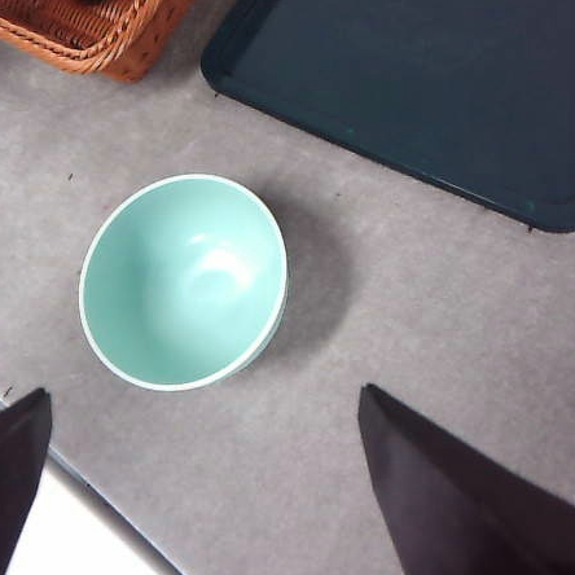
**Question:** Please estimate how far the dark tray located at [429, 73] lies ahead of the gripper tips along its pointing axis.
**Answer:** about 10.5 inches

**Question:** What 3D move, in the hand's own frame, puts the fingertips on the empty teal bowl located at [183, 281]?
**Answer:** left: 0.6 inches; down: 2.8 inches; forward: 9.3 inches

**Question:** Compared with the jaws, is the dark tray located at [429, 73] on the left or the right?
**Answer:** right

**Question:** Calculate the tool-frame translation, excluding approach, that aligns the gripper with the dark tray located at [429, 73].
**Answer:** right: 5.3 inches; up: 2.1 inches

